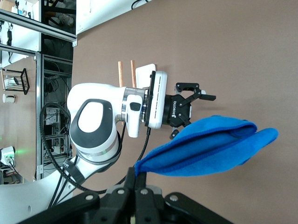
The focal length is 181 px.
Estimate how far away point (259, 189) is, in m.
0.517
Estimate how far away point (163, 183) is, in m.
0.734
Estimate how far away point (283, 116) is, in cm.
48.2
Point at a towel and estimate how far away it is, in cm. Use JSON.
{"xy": [210, 145], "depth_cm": 18.8}
